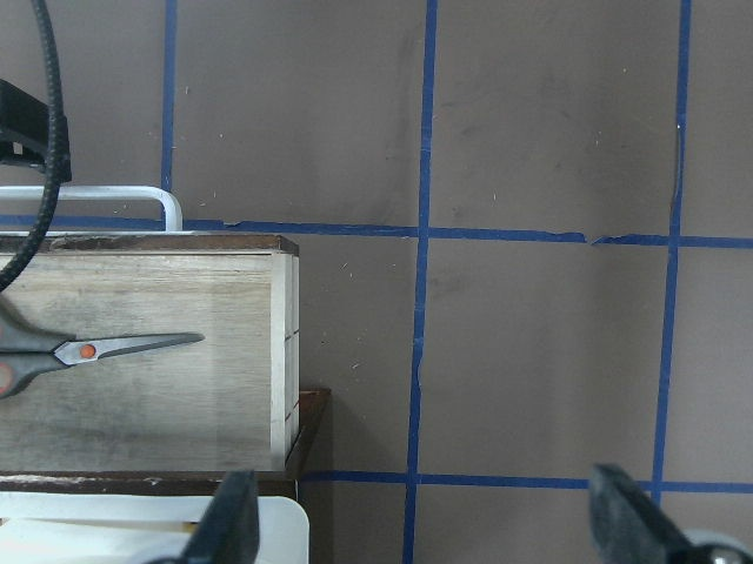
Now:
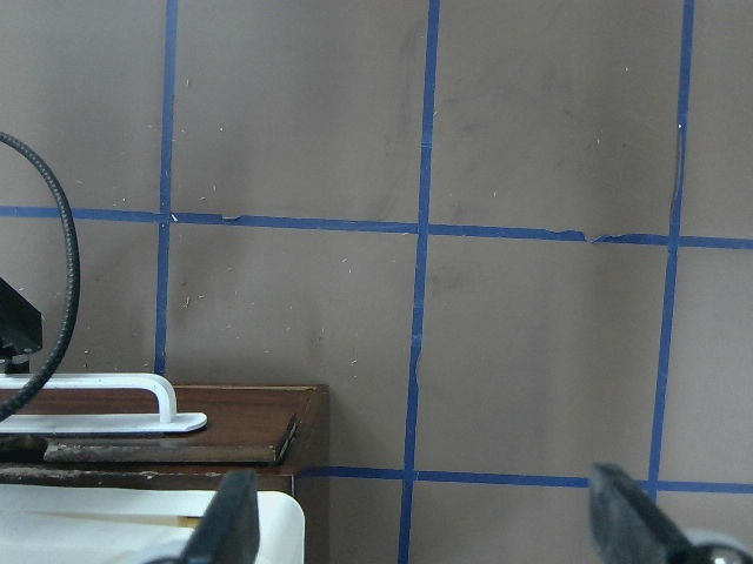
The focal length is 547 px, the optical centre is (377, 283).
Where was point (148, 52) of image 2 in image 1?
[148, 60]
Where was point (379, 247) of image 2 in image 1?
[380, 251]
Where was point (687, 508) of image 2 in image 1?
[691, 509]
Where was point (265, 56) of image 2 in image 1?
[264, 63]
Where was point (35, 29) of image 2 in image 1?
[36, 39]
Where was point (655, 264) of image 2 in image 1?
[656, 265]
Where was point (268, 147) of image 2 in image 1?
[268, 153]
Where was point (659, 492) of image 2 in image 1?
[663, 493]
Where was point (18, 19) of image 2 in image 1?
[18, 29]
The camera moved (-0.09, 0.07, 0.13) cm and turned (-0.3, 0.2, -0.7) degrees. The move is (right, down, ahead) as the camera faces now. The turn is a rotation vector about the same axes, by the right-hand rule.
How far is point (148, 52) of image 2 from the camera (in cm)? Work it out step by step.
Match in image 1: (148, 60)
Lens distortion: small
Corrected for the turn = (148, 60) rotated by (0.3, -0.2, 0.7) degrees = (148, 54)
Shift in y = 54 - 52 = 2 px, too small to triangulate
Depth by eye ≈ 50.6 cm
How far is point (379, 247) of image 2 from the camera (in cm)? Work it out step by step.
Match in image 1: (380, 251)
Lens distortion: small
Corrected for the turn = (380, 251) rotated by (0.3, -0.2, 0.7) degrees = (378, 248)
Shift in x = 378 - 379 = -1 px, too small to triangulate
Depth by eye ≈ 51.8 cm
